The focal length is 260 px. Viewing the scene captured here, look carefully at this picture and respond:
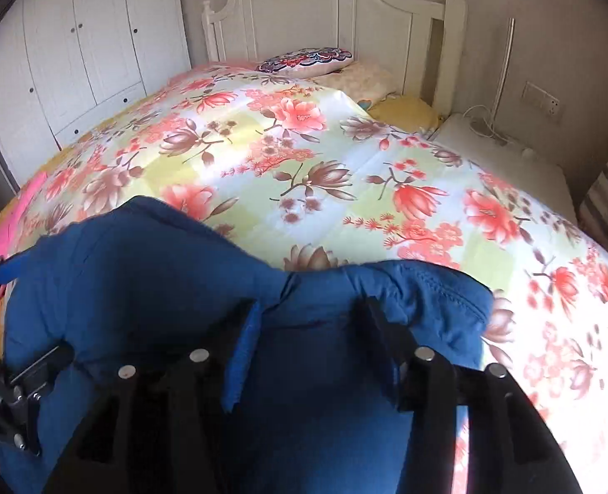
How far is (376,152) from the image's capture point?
318mm

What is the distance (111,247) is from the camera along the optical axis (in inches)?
5.25

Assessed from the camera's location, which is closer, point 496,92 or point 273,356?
point 273,356

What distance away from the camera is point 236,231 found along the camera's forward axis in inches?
9.81

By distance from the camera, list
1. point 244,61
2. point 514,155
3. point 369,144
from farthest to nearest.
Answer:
point 244,61
point 514,155
point 369,144

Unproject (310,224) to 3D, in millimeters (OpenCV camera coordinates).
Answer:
(6, -21, 248)

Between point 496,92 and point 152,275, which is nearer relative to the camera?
point 152,275

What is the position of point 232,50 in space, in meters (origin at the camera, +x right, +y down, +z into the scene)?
(-0.454, -1.210, 1.201)

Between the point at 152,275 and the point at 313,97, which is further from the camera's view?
the point at 313,97

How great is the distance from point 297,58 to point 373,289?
891 mm

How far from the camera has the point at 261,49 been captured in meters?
1.09

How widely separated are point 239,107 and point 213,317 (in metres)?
0.34

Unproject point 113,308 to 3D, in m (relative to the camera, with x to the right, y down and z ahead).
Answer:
(-0.110, 0.035, 0.115)

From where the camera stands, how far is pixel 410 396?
0.204 ft

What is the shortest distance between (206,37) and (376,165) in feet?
5.75

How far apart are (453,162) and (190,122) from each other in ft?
1.25

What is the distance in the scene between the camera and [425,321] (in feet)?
0.41

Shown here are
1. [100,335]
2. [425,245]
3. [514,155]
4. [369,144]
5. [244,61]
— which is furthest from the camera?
[244,61]

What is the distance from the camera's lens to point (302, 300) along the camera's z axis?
126 mm

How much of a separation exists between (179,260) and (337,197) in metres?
0.18

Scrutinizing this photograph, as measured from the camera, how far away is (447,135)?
636mm

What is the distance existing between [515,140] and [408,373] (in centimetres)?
101.0

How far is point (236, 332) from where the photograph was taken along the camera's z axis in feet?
0.30
